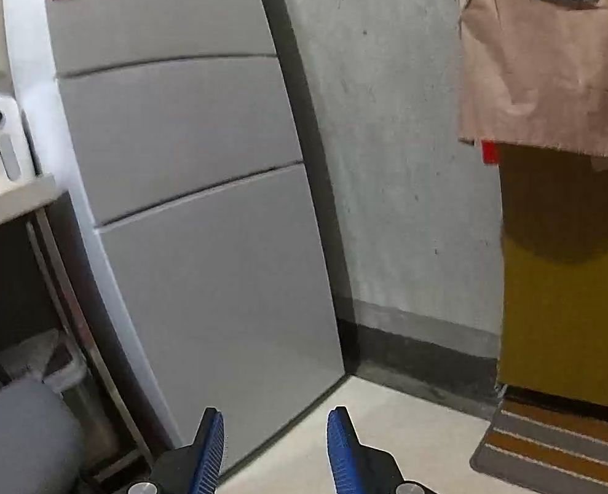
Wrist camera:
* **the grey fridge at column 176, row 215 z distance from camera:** 65.8 cm
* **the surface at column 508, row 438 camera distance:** 68.5 cm
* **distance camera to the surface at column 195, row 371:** 68.9 cm
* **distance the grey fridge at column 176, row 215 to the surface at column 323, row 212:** 47.3 cm
